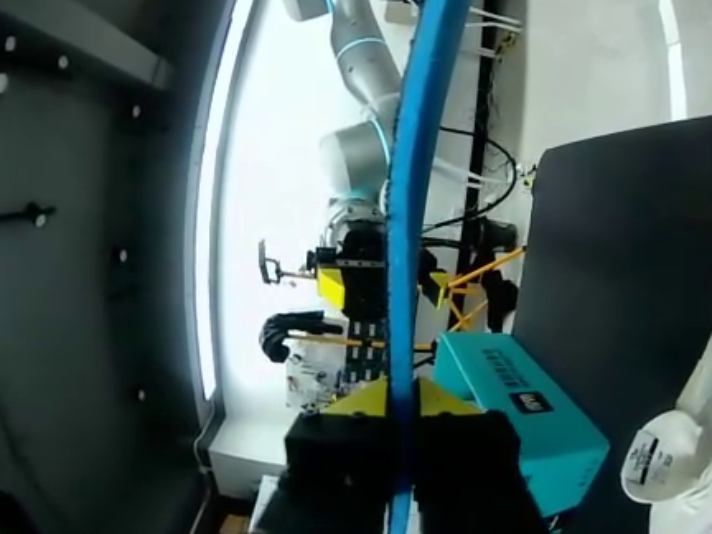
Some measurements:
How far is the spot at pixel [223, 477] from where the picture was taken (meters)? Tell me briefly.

From the lens, the spot at pixel [223, 477] is about 3.16 m away.

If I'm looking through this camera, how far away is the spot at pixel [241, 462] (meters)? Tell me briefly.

In camera coordinates, the spot at pixel [241, 462] has a depth of 3.08 m.

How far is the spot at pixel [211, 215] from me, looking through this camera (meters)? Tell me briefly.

In this image, the depth of the spot at pixel [211, 215] is roughly 3.14 m.

